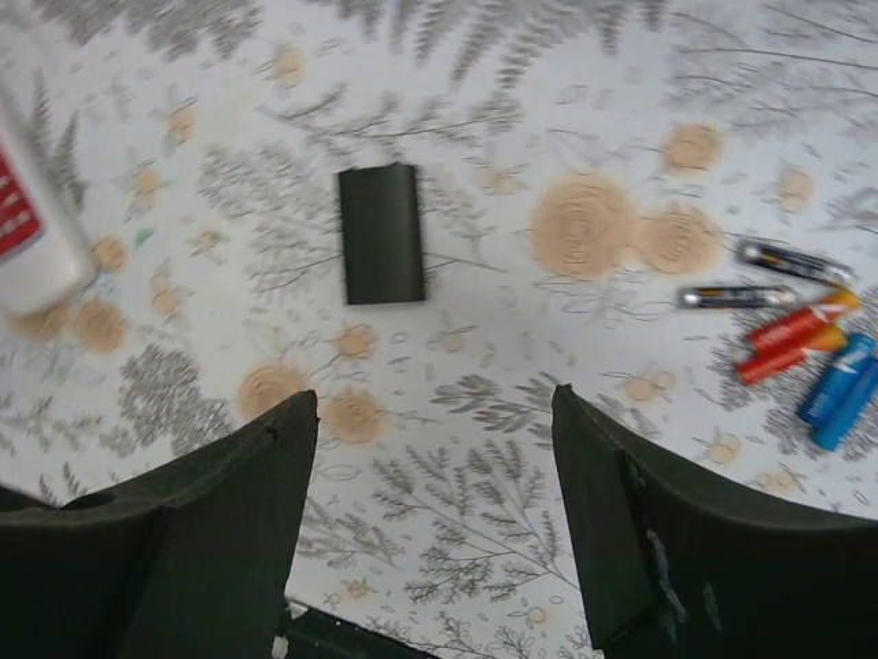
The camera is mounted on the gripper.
Operator: With the gripper opened to 50 mm, will the small black cover plate at (380, 231) fit between the fingers? True or false?
Robot: true
Operator: Roughly how long would you say the small black cover plate at (380, 231) is?
Robot: 61 mm
Operator: Camera-to-batteries at (789, 337) range?
Robot: 225 mm
